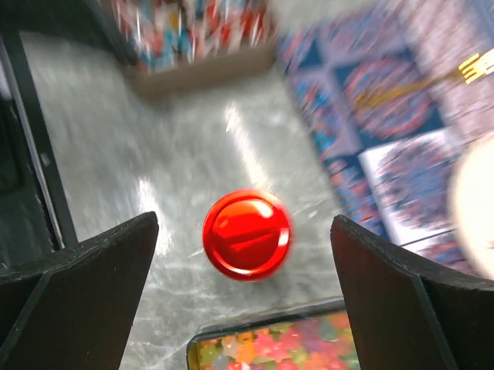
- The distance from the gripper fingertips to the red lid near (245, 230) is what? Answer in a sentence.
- From the fingertips, the distance to the red lid near (245, 230) comes to 0.062 m.
